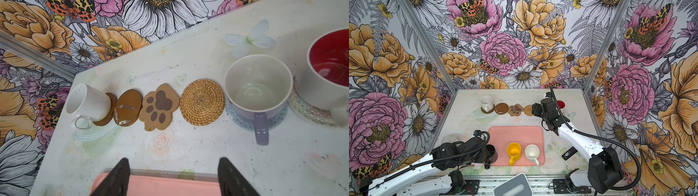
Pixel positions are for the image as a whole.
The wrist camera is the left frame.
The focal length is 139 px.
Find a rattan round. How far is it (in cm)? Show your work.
Position in the image: (202, 101)
Opposite edges: (195, 81), (209, 124)
Span in the image = sqrt((209 - 195)^2 + (124 - 81)^2) = 45 px
True span ≈ 10.5 cm
Distance = focal length * true span / span in the image = 139 * 10.5 / 45 = 32.4 cm
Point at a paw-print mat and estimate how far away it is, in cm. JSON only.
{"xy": [158, 106], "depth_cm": 37.3}
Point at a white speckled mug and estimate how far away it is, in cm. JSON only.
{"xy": [88, 100], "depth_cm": 38.2}
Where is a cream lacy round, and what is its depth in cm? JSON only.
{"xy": [307, 109], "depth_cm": 22.9}
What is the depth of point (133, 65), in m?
0.51
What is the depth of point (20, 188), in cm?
51.7
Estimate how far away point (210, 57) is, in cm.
36.8
